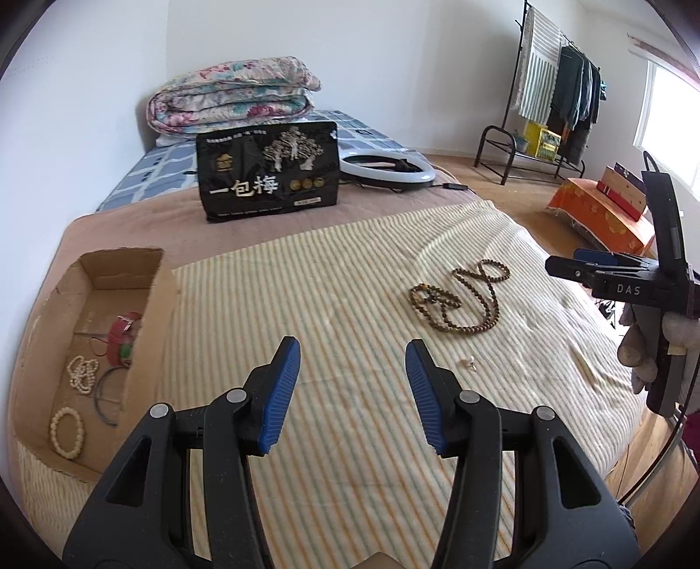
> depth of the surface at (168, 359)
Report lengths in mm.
Its depth is about 223 mm.
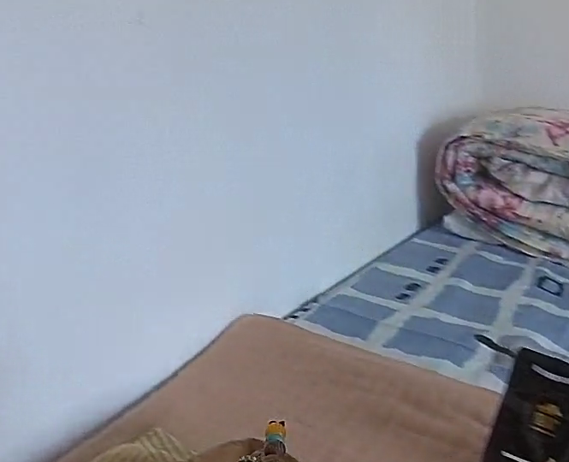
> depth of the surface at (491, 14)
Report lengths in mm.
Its depth is about 1437 mm.
